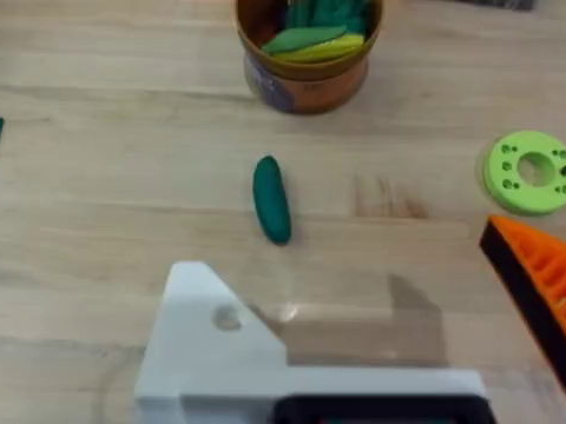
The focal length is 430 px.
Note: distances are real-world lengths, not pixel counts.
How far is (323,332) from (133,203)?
233mm

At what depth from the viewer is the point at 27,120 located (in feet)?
1.563

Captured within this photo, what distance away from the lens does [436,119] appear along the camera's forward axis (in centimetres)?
47.0

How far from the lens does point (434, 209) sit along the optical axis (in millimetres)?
439

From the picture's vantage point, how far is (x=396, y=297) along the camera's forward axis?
1.360 feet

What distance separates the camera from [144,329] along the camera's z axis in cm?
41.0

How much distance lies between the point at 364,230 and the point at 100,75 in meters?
0.345

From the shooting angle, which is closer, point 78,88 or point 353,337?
point 353,337

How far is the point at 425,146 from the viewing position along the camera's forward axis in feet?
1.511

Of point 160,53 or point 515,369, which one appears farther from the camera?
point 160,53

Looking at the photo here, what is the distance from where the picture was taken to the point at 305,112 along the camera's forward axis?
467 millimetres

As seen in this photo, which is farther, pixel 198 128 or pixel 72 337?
pixel 198 128

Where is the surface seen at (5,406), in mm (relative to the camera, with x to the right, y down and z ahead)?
(-256, 180, 394)

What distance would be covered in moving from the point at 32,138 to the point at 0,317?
7.51 inches

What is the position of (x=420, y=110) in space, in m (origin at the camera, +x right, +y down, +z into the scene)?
(0.151, -0.112, 0.474)

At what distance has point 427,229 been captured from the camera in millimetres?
433
